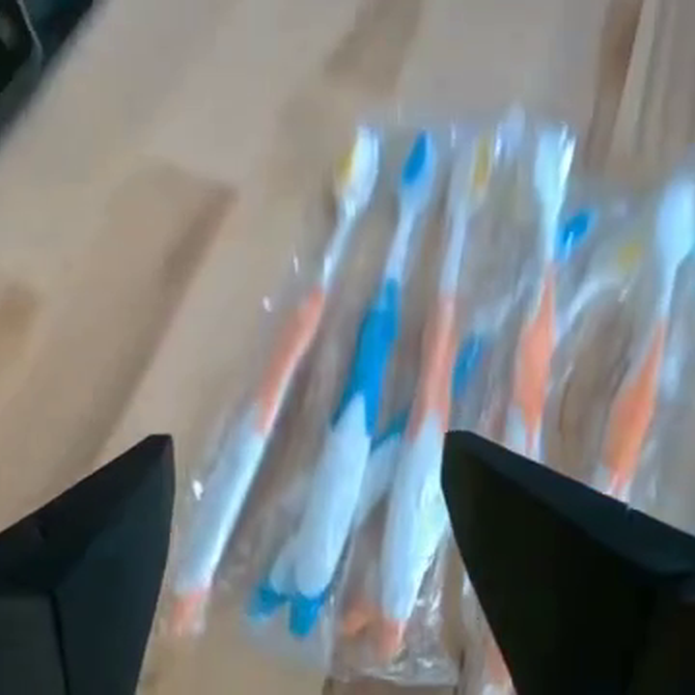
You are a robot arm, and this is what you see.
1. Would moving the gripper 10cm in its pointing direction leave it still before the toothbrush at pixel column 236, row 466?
No
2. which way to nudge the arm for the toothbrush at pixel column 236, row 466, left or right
left
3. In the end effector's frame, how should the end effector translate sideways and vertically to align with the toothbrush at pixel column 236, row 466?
Left: 1.7cm, then down: 4.2cm
